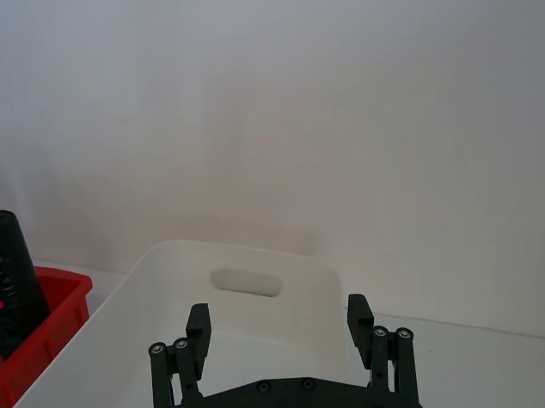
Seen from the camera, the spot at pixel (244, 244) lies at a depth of 0.44 m.
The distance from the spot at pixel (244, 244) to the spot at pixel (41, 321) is 0.23 m.
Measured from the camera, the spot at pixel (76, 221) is 0.46 m away.
